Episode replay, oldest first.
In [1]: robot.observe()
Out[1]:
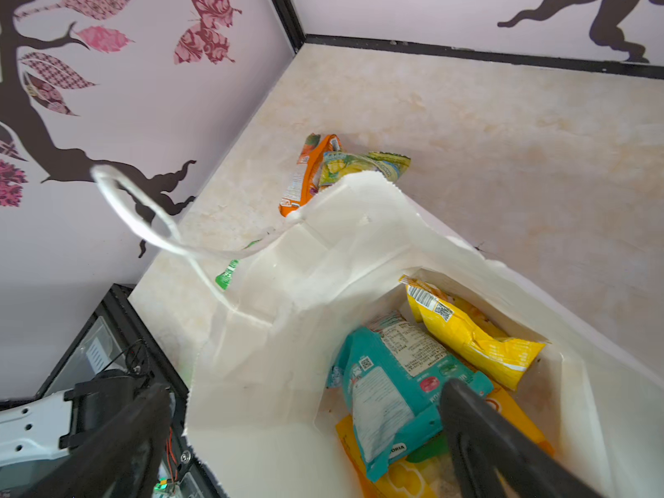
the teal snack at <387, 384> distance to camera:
292 millimetres
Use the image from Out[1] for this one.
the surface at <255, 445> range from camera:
200 millimetres
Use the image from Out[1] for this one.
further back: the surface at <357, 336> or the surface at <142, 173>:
the surface at <142, 173>
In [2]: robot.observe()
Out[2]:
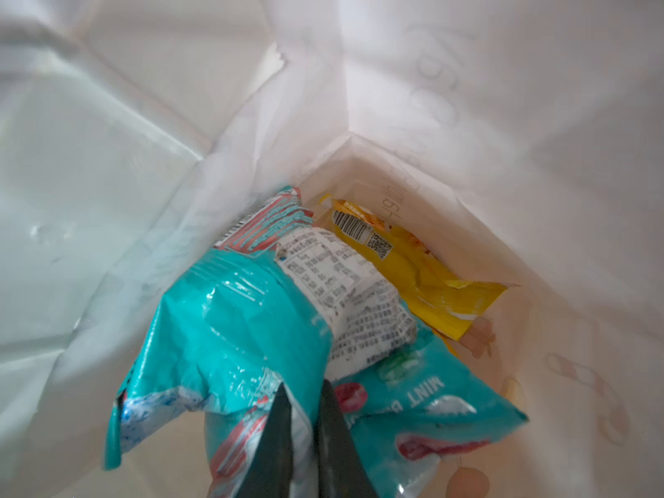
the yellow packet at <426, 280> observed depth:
186 millimetres
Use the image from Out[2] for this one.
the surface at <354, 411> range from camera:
93 millimetres
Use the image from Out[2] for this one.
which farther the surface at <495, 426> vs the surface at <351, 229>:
the surface at <351, 229>
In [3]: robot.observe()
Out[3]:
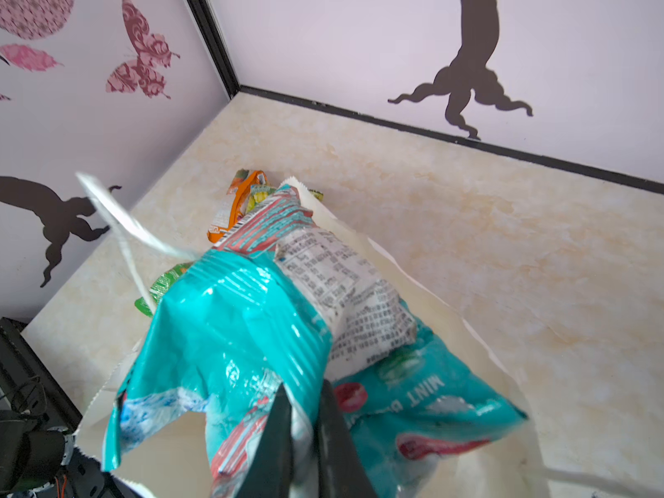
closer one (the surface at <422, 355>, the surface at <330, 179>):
the surface at <422, 355>
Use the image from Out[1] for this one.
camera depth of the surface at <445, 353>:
305 millimetres
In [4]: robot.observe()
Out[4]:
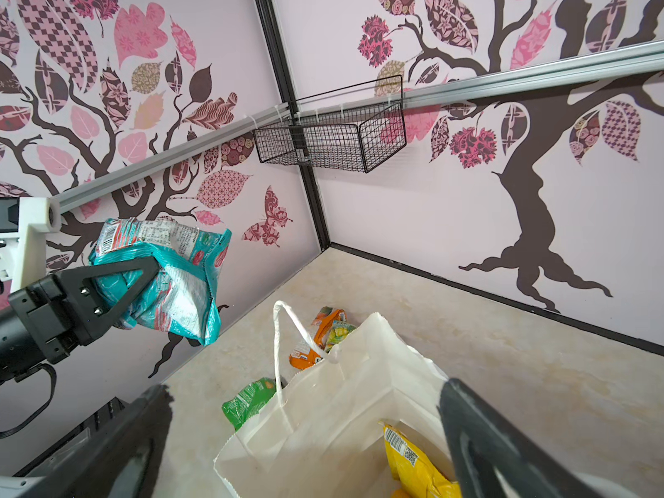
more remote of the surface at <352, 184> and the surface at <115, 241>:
the surface at <352, 184>
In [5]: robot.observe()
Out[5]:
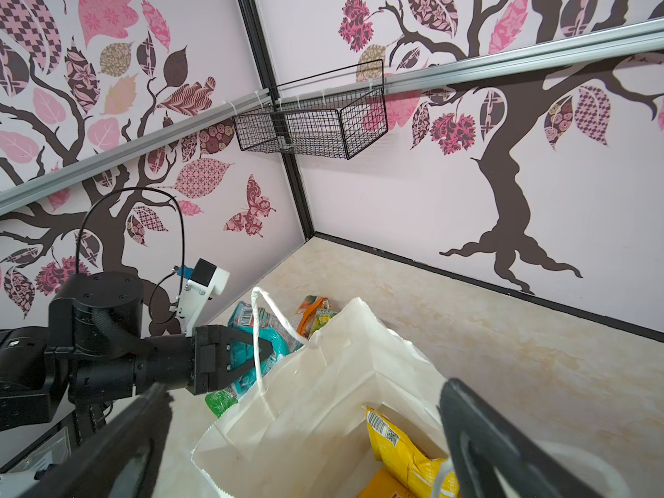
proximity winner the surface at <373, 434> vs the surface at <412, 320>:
the surface at <373, 434>
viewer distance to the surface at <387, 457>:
373 millimetres
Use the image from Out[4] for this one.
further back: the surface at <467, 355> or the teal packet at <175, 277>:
the surface at <467, 355>
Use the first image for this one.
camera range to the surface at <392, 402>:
281 millimetres
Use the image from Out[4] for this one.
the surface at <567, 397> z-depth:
479 millimetres
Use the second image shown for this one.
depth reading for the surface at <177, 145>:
82 millimetres
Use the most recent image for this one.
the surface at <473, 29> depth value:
467 millimetres
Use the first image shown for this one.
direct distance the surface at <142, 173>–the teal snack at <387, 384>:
604 millimetres
